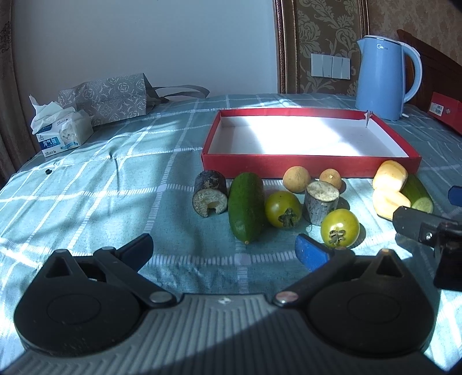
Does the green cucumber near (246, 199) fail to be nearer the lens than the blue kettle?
No
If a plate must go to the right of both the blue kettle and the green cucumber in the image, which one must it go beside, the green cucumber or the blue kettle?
The blue kettle
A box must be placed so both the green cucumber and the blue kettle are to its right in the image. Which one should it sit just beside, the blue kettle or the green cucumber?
The green cucumber
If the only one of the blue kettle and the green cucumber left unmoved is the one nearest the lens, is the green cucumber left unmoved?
Yes
